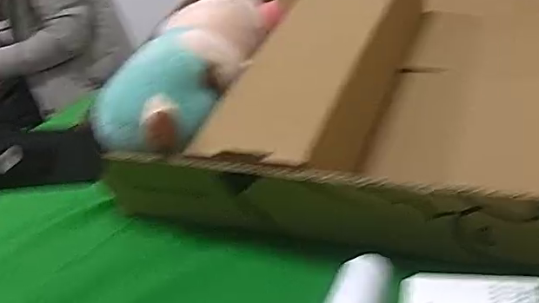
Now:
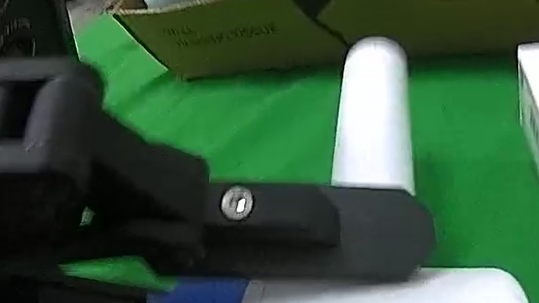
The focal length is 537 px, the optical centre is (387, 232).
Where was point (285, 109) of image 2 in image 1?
[202, 273]
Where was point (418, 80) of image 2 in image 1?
[318, 270]
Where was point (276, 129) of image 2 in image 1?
[187, 291]
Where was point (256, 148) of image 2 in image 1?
out of view
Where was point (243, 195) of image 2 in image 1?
moved
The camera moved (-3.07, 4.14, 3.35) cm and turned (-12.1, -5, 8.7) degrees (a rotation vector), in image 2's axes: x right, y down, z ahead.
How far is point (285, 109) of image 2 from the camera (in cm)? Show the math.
In image 1: (202, 273)
Lens distortion: too large to triangulate
Depth by eye ≈ 29.3 cm
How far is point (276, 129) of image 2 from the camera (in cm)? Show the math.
In image 1: (187, 291)
Lens distortion: too large to triangulate
Depth by eye ≈ 28.3 cm
